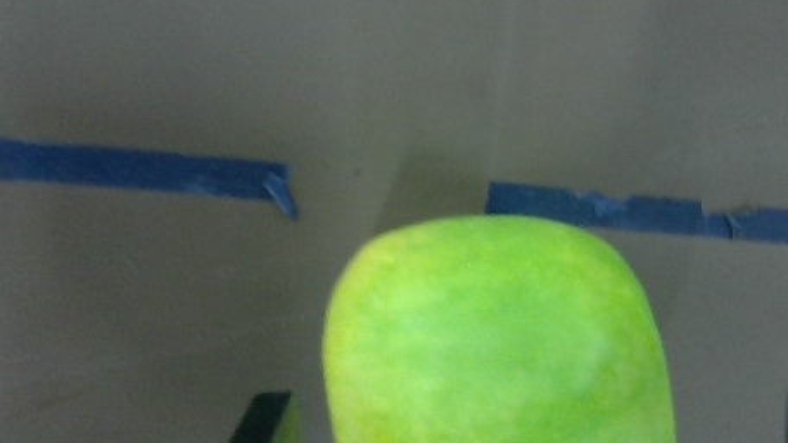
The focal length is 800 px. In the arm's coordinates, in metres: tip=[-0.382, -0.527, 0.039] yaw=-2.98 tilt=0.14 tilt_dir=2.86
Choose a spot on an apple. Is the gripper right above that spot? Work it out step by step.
Apple: at (498, 383)
Where the gripper would land: (536, 406)
Gap right in the image ≈ -0.008 m
Gap up in the image ≈ 0.007 m
Image right, in the arm's axes = (cos(yaw), sin(yaw)) = (cos(-2.98), sin(-2.98)) = (-0.987, -0.161)
Image up, in the arm's axes = (-sin(yaw), cos(yaw)) = (0.161, -0.987)
Move = gap right × image right + gap up × image up = -0.008 × (-0.987, -0.161) + 0.007 × (0.161, -0.987) = (0.009, -0.006) m
Target = tip + move = (-0.382, -0.527) + (0.009, -0.006) = (-0.373, -0.533) m
Distance to move = √(0.009² + (-0.006)²) = 0.011 m
Lined up (within 0.02 m)? 0.011 < 0.02, so yes
